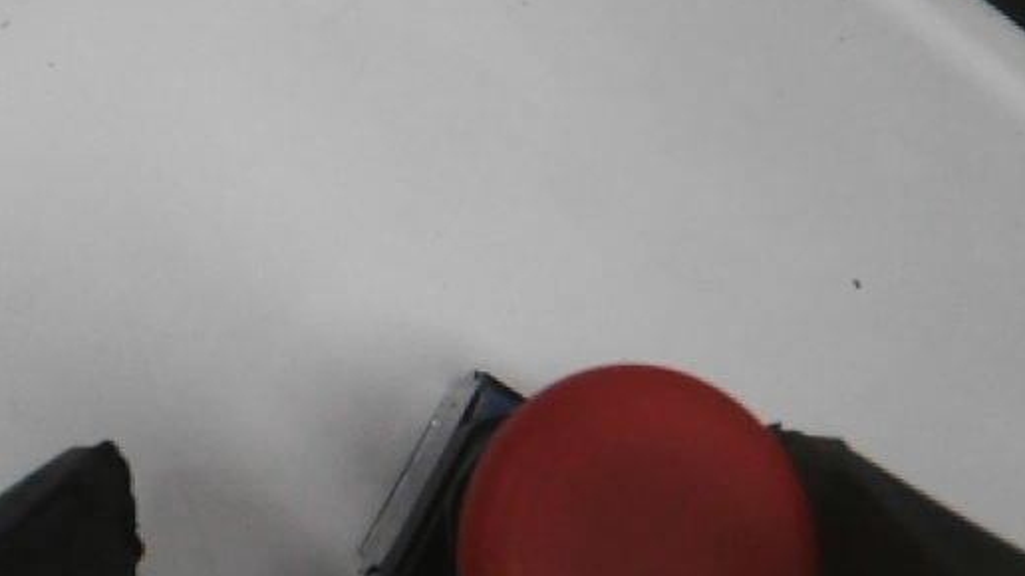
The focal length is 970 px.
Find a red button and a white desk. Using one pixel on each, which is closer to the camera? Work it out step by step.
Red button: at (634, 557), depth ≈ 9.9 cm
White desk: at (302, 106), depth ≈ 17.9 cm
Compare the depths: 9.9 < 17.9
Closer to the camera: red button
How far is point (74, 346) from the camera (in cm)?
16.3
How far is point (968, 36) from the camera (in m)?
0.212
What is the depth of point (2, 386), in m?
0.159
